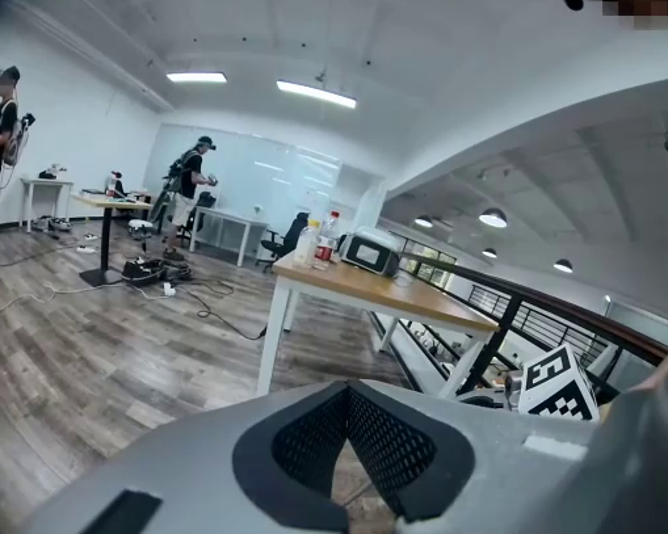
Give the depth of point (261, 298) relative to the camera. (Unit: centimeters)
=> 219.2 cm
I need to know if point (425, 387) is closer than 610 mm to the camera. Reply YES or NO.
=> NO
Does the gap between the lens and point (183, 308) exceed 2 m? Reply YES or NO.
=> NO
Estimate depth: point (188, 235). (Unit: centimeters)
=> 346.0 cm
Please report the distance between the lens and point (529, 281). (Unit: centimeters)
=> 507.4 cm
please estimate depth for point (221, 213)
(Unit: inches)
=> 116.0 in
